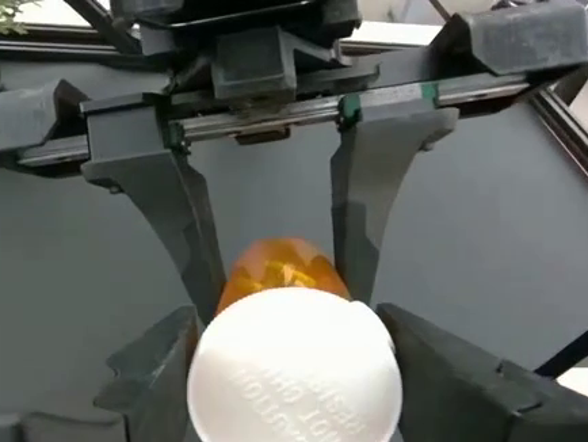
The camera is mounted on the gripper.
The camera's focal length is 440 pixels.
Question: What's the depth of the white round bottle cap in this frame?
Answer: 0.083 m.

